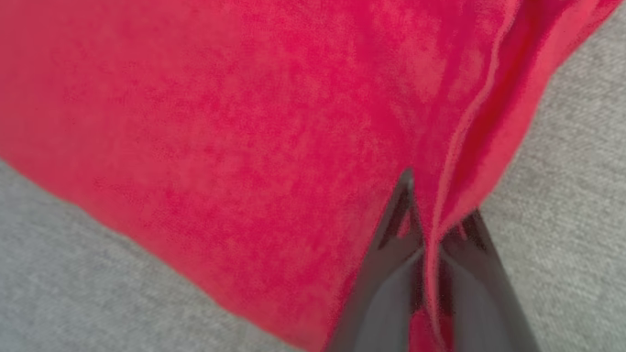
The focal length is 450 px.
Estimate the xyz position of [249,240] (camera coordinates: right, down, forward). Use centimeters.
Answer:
(-1.4, 1.5, 11.3)

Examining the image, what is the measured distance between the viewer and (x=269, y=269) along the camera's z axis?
0.111 m

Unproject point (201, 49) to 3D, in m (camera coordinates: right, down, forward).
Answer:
(-0.027, -0.032, 0.117)

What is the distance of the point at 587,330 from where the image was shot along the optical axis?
0.091m

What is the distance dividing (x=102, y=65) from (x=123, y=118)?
0.015 metres

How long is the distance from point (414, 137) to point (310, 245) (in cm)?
3.5

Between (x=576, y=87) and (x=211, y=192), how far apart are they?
89 millimetres

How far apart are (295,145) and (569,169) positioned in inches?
2.50

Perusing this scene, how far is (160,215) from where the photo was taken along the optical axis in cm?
12.0

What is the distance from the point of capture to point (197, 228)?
11.7 cm

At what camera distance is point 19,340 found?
142mm

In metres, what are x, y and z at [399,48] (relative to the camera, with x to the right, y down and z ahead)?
(0.019, -0.029, 0.099)

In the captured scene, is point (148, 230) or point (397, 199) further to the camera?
point (148, 230)

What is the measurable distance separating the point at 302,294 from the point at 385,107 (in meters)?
0.047

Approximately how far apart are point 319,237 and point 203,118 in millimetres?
41

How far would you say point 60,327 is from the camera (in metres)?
0.137

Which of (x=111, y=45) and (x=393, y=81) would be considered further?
(x=111, y=45)

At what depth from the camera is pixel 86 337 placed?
0.134 m

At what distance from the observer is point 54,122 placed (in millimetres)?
129

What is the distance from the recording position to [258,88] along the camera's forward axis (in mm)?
113

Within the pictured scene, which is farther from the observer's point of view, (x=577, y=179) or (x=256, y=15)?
(x=256, y=15)
